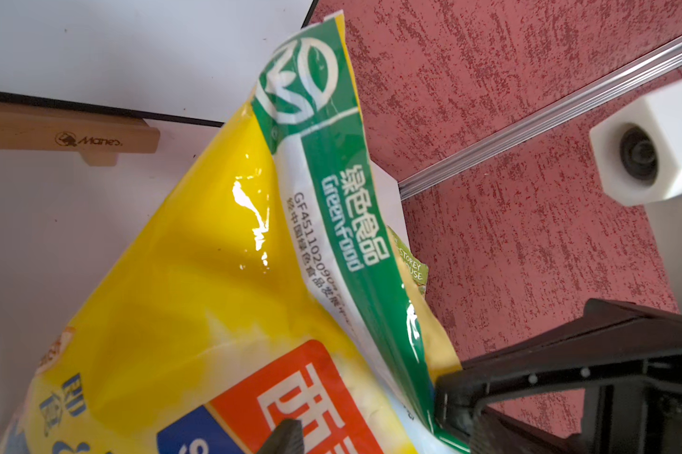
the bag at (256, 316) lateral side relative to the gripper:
Left.
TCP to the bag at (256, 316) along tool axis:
2.1 centimeters.
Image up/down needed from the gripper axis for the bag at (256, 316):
Up.
